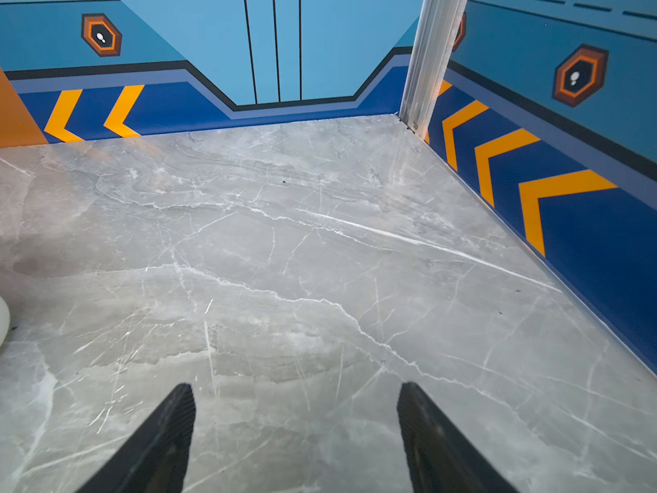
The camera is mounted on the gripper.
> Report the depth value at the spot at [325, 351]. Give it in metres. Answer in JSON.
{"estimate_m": 0.189}
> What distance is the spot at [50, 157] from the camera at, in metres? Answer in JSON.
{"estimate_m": 0.326}
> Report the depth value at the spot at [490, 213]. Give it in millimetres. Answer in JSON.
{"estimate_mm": 304}
